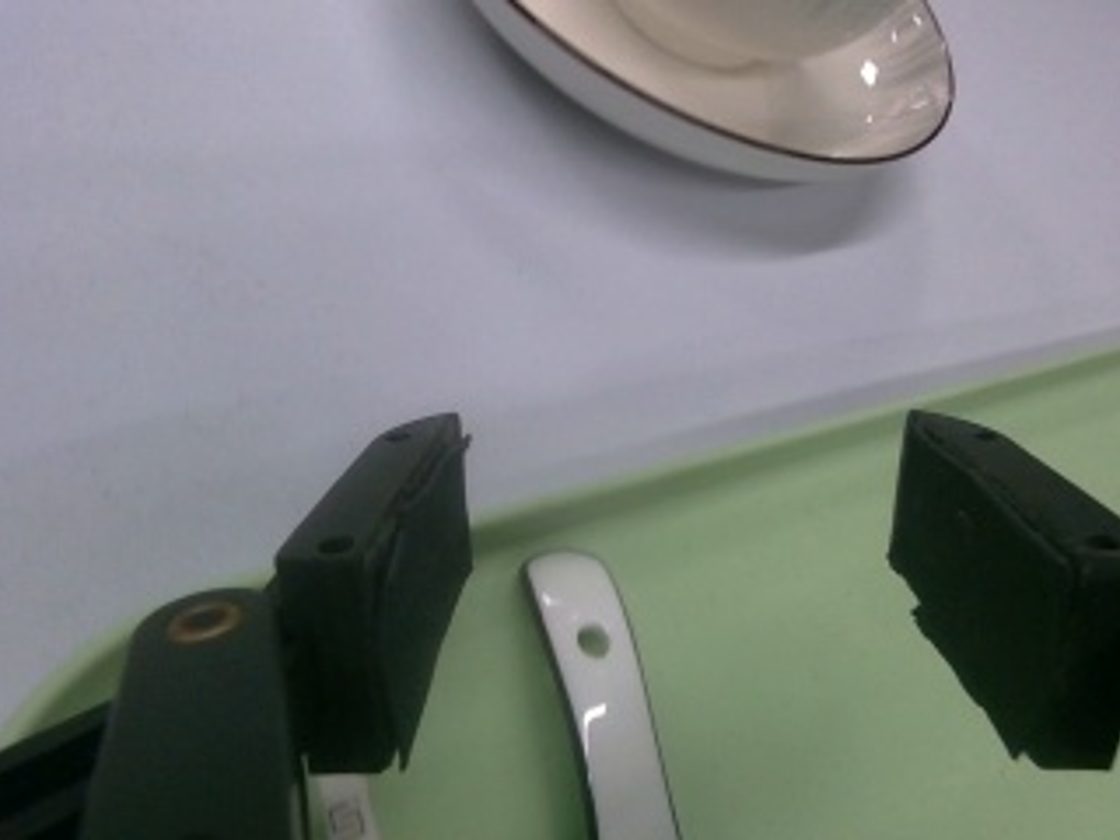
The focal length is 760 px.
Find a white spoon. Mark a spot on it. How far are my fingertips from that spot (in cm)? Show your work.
Where the fingertips would meet: at (679, 463), depth ≈ 11.2 cm
White spoon: at (610, 698), depth ≈ 13.1 cm
Forward = object depth − fingertip depth = 13.1 − 11.2 = 1.9 cm
Right of the fingertips ≈ -1.0 cm
Down from the fingertips ≈ 4.2 cm
Straight-line distance = √(forward² + right² + down²) = √(1.9² + (-1.0)² + 4.2²) = 4.7 cm
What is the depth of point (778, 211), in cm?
23.1
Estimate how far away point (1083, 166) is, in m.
0.328
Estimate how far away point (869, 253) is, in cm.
23.8
